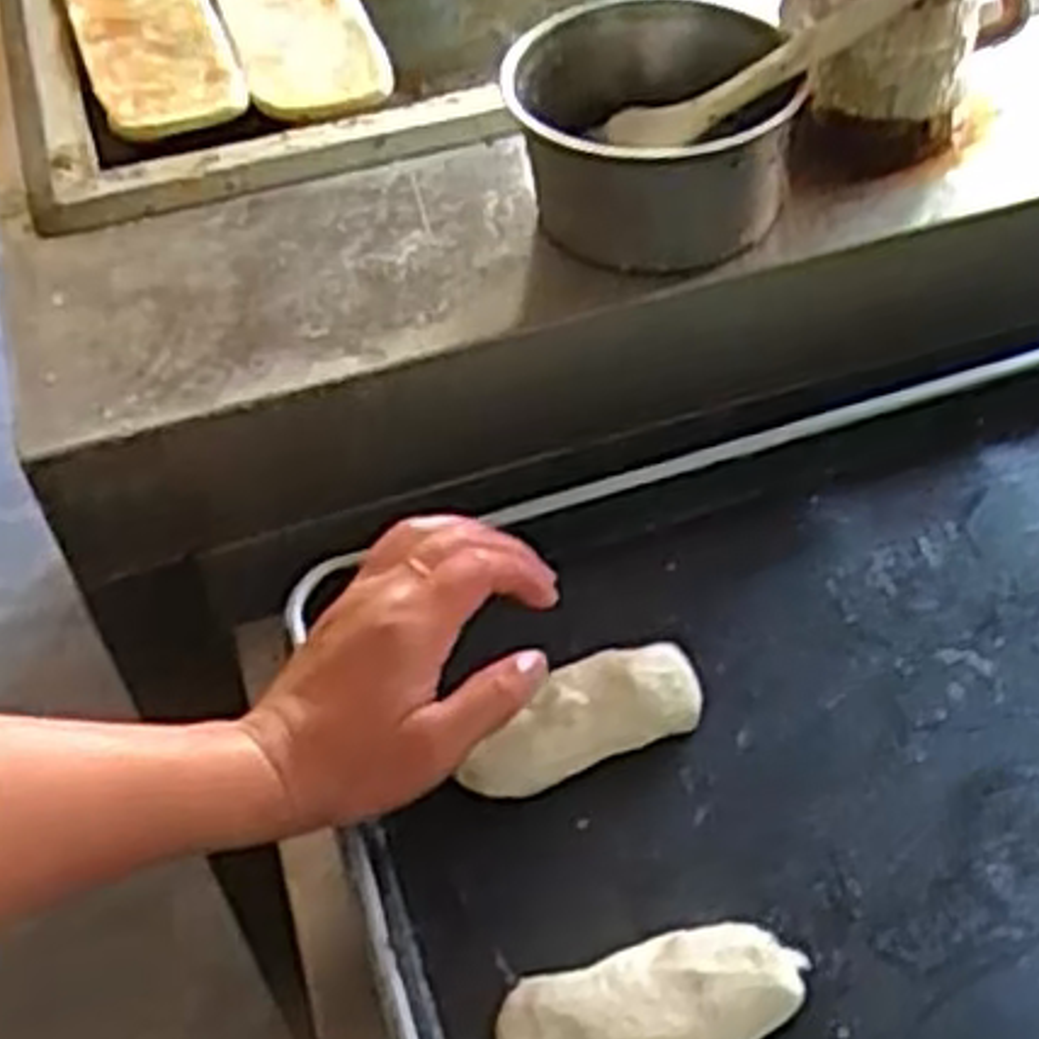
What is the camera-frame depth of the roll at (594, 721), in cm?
57.5
